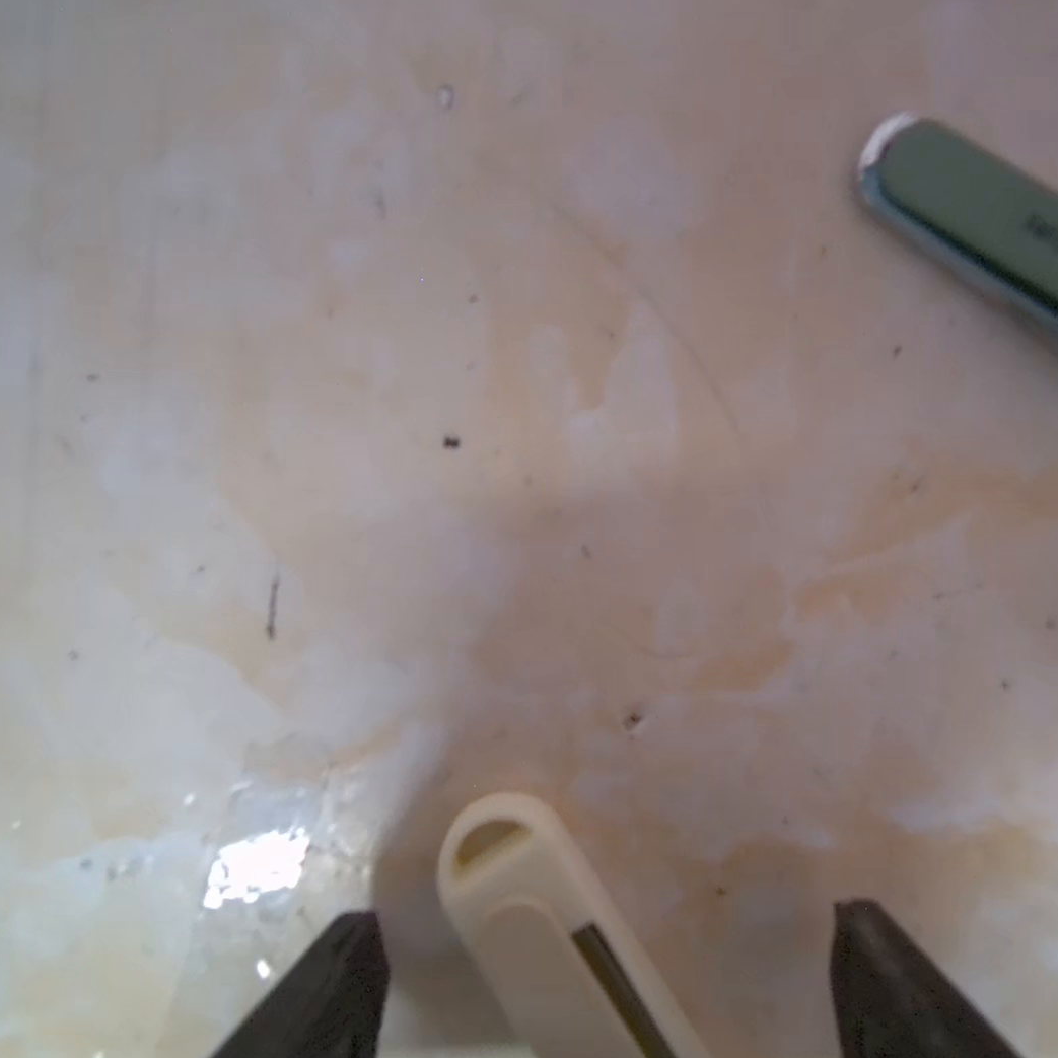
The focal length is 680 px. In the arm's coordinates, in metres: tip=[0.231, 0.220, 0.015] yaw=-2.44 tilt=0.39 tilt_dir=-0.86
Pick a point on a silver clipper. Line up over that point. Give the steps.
Silver clipper: pixel (1031, 267)
Going straight down, the gripper lands at: (599, 963)
Offset right in the image ≈ 0.056 m
Offset up in the image ≈ 0.088 m
Image right, in the arm's axes = (cos(yaw), sin(yaw)) = (cos(-2.44), sin(-2.44)) = (-0.764, -0.645)
Image up, in the arm's axes = (-sin(yaw), cos(yaw)) = (0.645, -0.764)
Move = offset right × image right + offset up × image up = 0.056 × (-0.764, -0.645) + 0.088 × (0.645, -0.764) = (0.014, -0.103) m
Target = tip + move = (0.231, 0.220) + (0.014, -0.103) = (0.245, 0.117) m
Length of the move = √(0.014² + (-0.103)²) = 0.104 m
Lined up already (within 0.02 m)? 0.104 ≥ 0.02, so no
